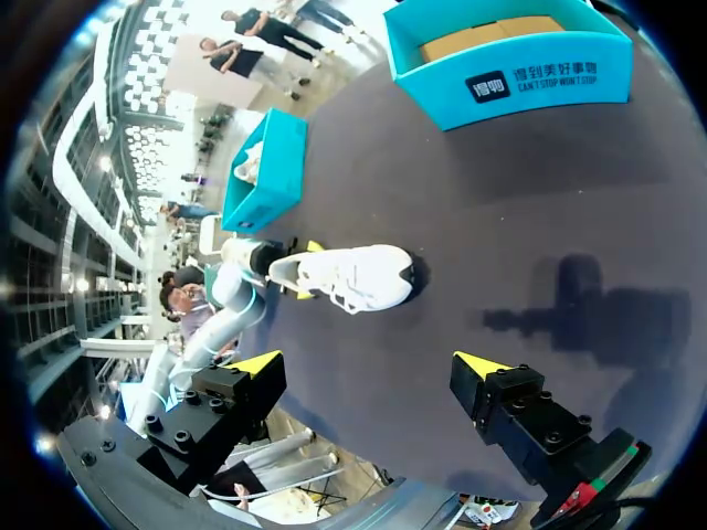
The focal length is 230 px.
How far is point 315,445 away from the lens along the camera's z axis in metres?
1.82

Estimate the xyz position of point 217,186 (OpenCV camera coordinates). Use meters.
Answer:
(-3.883, -2.188, 4.739)

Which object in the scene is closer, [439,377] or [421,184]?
[439,377]

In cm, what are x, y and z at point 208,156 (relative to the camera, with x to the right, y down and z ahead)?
(-473.6, -340.2, 502.2)

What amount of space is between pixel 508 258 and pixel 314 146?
1.884ft

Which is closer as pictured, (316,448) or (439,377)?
(439,377)

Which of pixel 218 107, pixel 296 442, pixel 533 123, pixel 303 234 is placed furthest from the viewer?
pixel 218 107

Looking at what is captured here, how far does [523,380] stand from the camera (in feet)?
0.22

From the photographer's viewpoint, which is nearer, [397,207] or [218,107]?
[397,207]

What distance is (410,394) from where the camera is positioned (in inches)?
13.83

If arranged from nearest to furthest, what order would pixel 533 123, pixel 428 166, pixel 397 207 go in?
1. pixel 533 123
2. pixel 428 166
3. pixel 397 207

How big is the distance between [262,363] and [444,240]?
0.30 meters

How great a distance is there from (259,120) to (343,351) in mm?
4707

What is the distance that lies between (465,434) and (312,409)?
41.9 centimetres

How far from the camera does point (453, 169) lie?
0.32m

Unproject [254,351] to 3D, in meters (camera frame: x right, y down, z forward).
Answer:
(-0.452, 0.318, 0.803)

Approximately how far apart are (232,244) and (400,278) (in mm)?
529

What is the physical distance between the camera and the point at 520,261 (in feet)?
0.84

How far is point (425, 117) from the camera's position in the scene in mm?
350

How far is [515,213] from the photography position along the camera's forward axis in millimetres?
259

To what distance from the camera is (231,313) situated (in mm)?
593

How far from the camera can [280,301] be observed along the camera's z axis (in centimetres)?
64.6

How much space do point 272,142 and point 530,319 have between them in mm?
690
